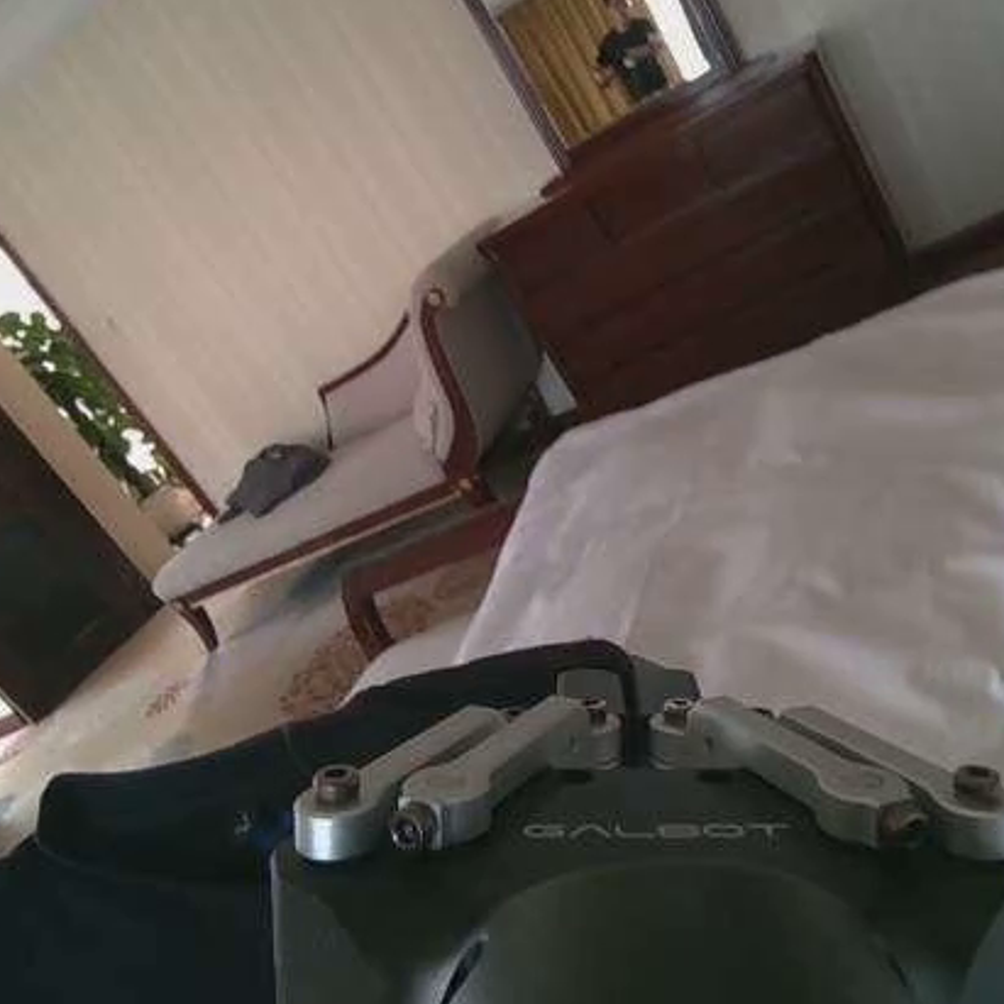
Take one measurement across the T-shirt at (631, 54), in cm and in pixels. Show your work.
Actual size: about 22.4 cm
Endpoints: (619, 29), (652, 95)
Apparent size = sqrt((652 - 619)^2 + (95 - 29)^2) = 74 px
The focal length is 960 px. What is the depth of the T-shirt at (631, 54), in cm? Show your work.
Distance from the camera = focal length * actual size / apparent size = 960 * 22.4 / 74 = 290.6 cm
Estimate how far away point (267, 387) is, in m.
4.043
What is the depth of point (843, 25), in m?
2.891
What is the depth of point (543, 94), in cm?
315.5
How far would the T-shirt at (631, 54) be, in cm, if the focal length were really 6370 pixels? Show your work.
Distance from the camera = focal length * actual size / apparent size = 6370 * 22.4 / 74 = 1928.2 cm
